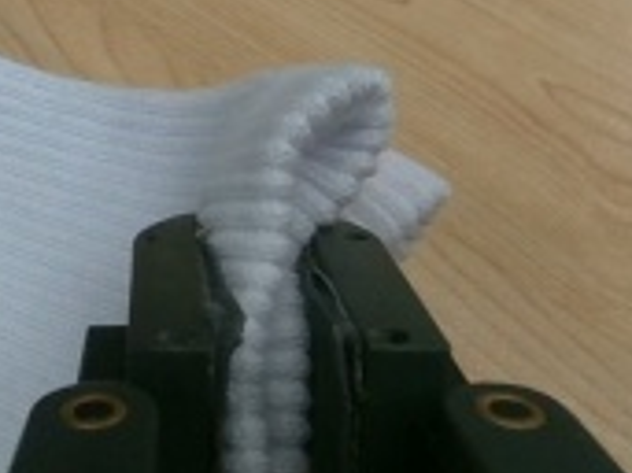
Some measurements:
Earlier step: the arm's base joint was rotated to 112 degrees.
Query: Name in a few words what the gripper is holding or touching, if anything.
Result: White ribbed fabric
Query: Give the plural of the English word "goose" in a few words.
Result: The plural is "geese"
Query: Which would the camera see as farther away: the spot at (626,227) or the spot at (153,434)?
Result: the spot at (626,227)
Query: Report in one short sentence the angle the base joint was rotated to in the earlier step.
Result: The base joint was rotated to 112 degrees.
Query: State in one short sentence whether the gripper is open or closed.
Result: The gripper is closed, with its jaws pinched around something.
Query: Find the depth of the ribbed cuff located at (286,164). A rough figure will do.
Result: 10 cm
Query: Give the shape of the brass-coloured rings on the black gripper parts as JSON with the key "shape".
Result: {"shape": "round"}
